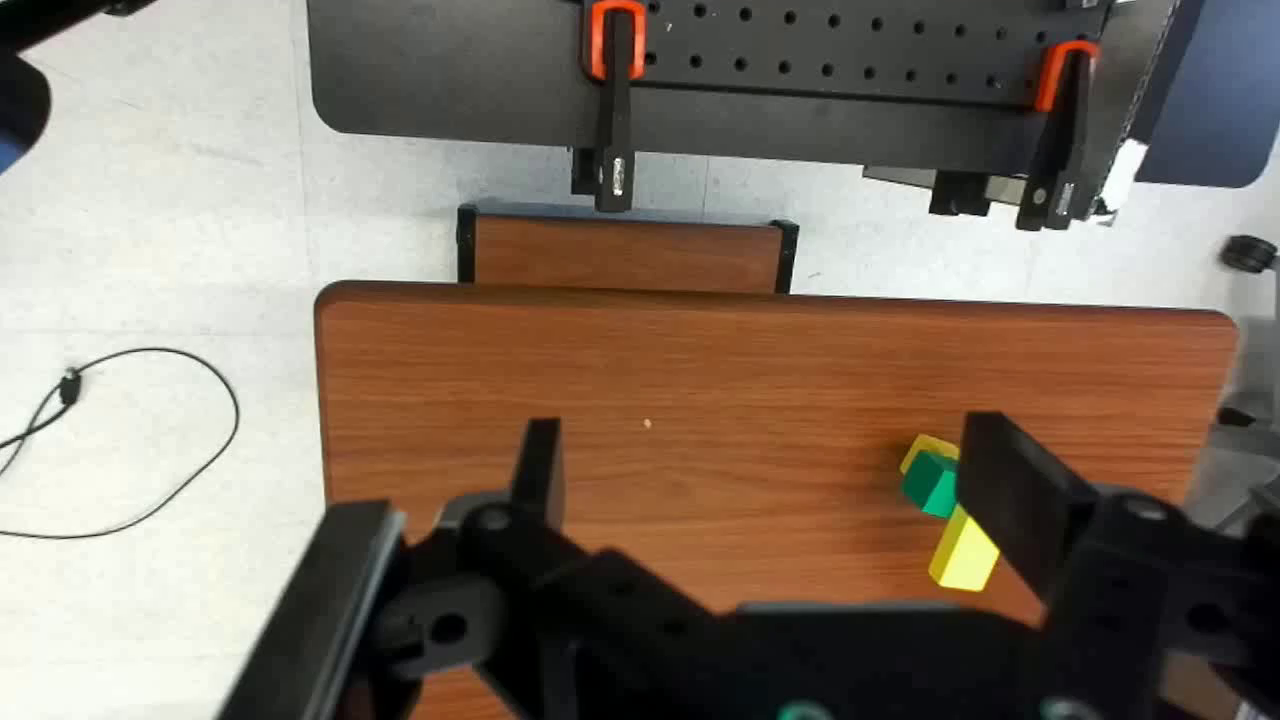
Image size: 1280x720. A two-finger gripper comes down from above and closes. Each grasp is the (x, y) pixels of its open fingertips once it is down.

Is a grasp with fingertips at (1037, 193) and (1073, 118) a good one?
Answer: No

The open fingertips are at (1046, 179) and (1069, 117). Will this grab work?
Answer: No

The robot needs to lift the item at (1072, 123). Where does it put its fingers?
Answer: [[1025, 140], [1084, 171]]

